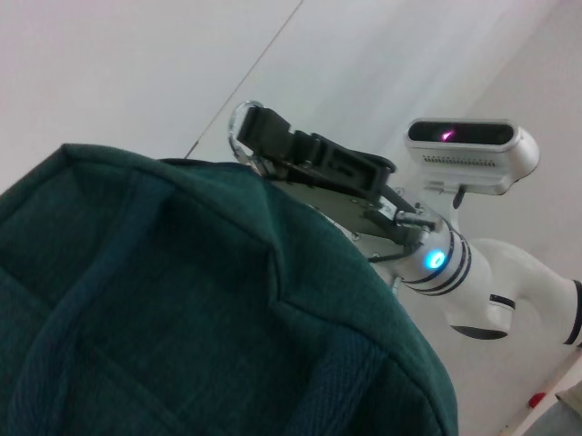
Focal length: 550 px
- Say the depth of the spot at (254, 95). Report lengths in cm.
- 73.5 centimetres.
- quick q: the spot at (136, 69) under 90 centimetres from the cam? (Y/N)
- Y
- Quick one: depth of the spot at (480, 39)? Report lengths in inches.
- Its depth is about 52.5 inches.
